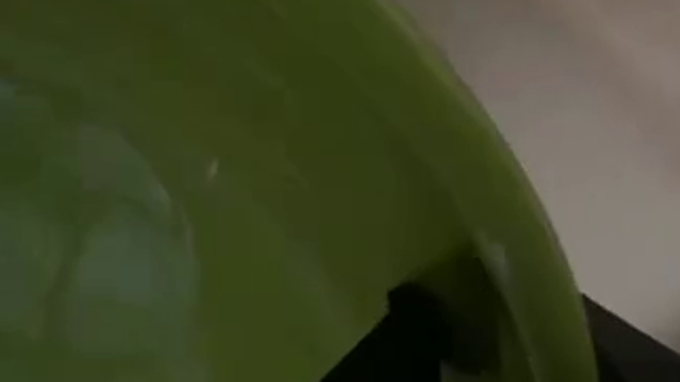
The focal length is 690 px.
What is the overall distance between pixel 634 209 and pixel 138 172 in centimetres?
10.1

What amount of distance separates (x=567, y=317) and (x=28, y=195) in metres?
0.106

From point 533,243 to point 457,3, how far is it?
63 mm

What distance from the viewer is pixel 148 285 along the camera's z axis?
0.143 meters

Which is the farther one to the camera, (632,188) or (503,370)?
(632,188)

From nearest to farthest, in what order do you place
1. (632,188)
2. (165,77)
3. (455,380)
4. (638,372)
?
(638,372) < (455,380) < (165,77) < (632,188)

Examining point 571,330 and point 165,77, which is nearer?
point 571,330

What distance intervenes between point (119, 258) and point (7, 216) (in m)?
0.022

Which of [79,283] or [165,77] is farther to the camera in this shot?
[79,283]

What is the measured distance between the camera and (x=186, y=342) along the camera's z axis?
14.8 centimetres

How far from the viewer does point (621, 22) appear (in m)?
0.123

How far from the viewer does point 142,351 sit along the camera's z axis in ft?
0.495

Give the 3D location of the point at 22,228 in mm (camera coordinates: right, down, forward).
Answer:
(-61, 7, 140)

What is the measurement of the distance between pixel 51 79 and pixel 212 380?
0.068 metres

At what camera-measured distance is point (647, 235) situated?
0.474 ft

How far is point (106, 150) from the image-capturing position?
0.431 ft

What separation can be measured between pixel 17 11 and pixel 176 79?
27 mm

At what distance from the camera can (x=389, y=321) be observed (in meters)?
0.091

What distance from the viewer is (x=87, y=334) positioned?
5.92 inches

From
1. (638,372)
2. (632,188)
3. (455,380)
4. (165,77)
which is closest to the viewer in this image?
(638,372)

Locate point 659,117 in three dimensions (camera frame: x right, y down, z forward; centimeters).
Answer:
(6.4, -1.5, 13.2)

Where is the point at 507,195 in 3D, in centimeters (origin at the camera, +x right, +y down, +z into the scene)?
(1.7, 0.0, 6.9)

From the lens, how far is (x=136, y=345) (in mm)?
151
